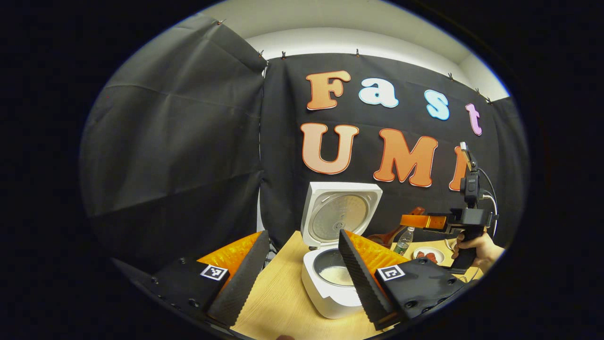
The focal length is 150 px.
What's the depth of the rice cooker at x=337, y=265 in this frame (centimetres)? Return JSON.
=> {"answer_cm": 46.6}
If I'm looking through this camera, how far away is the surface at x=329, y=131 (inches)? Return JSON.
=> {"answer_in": 32.4}
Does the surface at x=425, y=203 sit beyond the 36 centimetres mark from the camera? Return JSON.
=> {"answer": true}
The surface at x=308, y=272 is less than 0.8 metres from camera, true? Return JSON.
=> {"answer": true}
